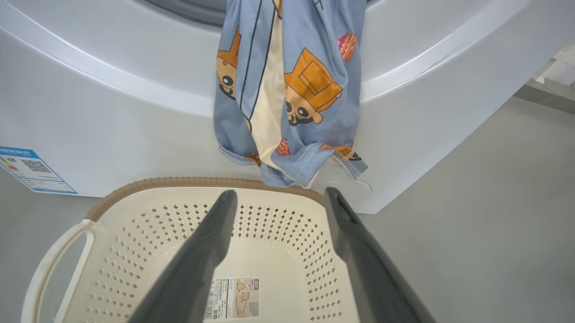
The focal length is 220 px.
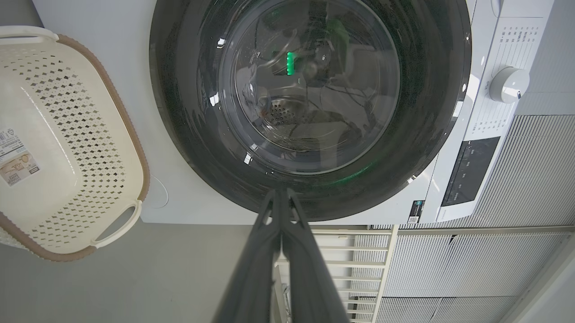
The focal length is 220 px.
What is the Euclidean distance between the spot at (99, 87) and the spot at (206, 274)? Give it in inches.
About 32 inches, straight-line.

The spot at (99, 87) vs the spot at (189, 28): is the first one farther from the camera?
yep

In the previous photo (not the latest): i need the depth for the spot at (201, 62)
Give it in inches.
7 inches or so.

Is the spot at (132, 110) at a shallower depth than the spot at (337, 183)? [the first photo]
yep

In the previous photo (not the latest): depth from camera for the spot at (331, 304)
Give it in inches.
Estimated at 10 inches.

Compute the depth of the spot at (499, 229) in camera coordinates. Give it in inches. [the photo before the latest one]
The camera is 19 inches from the spot at (499, 229).

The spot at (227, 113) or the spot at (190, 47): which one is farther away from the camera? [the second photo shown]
Probably the spot at (227, 113).

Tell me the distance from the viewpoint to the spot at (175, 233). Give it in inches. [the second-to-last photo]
Maybe 13 inches.

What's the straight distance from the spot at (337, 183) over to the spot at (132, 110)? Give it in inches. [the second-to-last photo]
Close to 10 inches.

